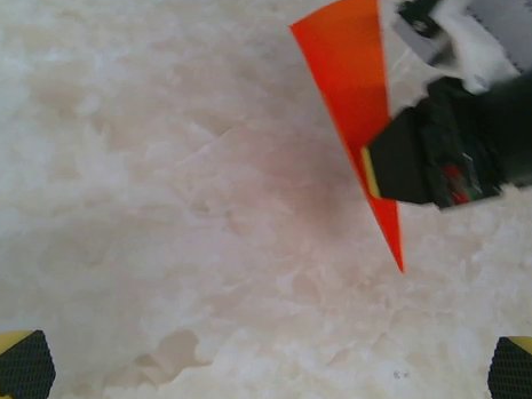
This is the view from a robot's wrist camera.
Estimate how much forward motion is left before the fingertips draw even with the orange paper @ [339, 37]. 25.1 cm
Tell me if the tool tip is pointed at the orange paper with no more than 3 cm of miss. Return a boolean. false
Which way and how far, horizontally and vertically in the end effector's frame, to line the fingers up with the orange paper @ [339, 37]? 4.6 cm to the right, then 3.3 cm up
